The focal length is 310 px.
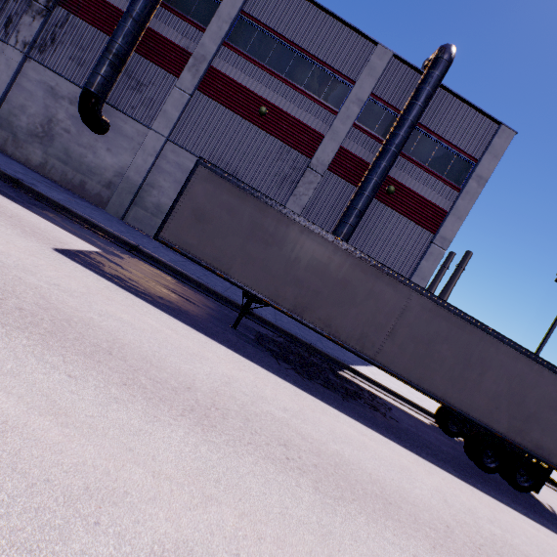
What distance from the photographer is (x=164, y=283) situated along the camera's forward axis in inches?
407

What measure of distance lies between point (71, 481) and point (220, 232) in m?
7.49

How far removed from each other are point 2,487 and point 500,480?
12.9 metres

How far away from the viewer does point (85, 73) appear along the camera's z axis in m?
16.2

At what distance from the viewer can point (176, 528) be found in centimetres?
279

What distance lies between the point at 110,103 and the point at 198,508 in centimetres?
1916

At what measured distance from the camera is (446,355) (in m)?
9.65

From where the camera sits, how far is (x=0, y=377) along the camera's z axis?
10.9ft

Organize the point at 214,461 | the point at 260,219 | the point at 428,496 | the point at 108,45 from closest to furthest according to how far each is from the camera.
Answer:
the point at 214,461, the point at 428,496, the point at 260,219, the point at 108,45

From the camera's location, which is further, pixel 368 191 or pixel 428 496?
pixel 368 191

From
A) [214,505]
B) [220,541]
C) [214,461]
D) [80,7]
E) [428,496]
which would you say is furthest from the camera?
[80,7]

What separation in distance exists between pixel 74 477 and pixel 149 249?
37.2 feet

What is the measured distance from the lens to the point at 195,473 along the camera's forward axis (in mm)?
3496

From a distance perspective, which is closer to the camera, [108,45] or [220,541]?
[220,541]

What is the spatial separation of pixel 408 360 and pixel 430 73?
13919 millimetres

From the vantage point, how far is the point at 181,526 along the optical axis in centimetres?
284

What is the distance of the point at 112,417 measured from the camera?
3.61 metres

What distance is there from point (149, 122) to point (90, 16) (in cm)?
599

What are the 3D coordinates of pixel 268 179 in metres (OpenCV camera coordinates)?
(-0.53, -5.36, 16.81)

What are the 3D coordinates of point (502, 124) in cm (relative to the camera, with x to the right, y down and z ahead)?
(1228, -842, 1670)

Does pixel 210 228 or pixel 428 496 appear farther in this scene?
pixel 210 228

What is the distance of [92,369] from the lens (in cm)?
422

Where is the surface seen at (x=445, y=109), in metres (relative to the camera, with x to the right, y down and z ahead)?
(9.15, -9.24, 16.80)
